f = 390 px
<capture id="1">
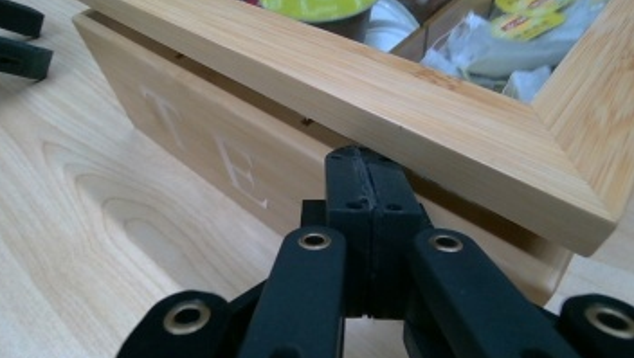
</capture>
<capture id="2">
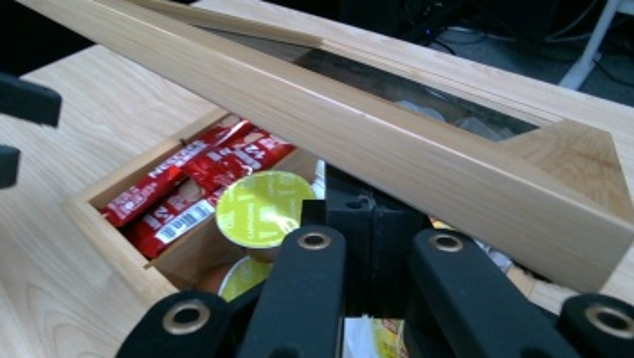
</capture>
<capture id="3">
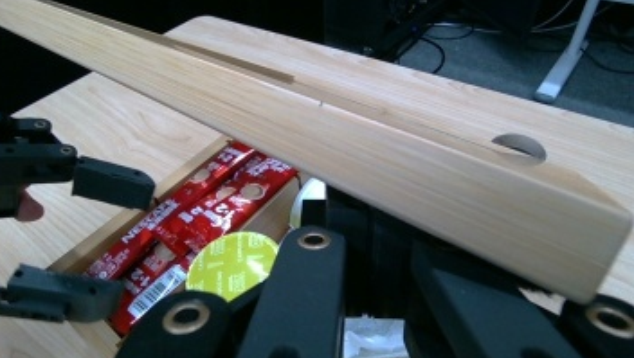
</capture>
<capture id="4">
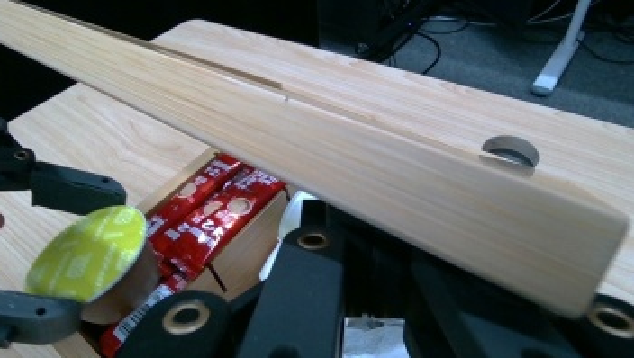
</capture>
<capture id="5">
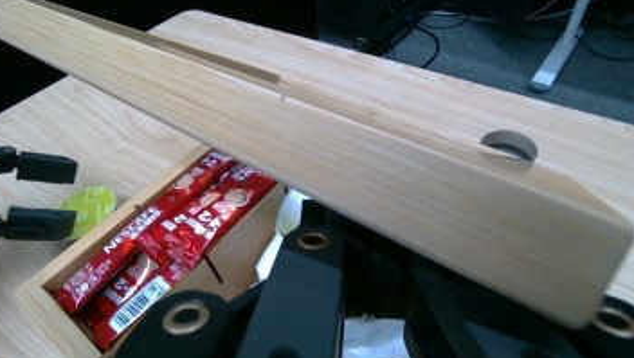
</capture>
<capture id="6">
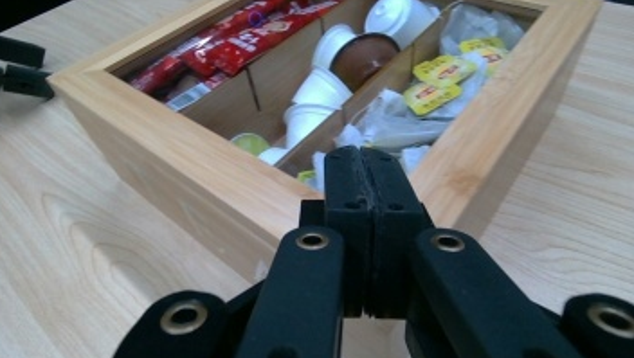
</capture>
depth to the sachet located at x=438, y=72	23.4 centimeters
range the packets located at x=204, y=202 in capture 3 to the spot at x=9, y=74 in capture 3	72.8 centimeters
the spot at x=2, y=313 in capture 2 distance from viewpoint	26.6 centimeters
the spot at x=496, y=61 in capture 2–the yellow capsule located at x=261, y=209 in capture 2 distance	176.5 centimeters
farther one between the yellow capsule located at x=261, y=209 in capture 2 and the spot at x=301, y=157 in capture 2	The spot at x=301, y=157 in capture 2
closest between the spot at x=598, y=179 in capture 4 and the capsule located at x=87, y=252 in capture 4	The capsule located at x=87, y=252 in capture 4
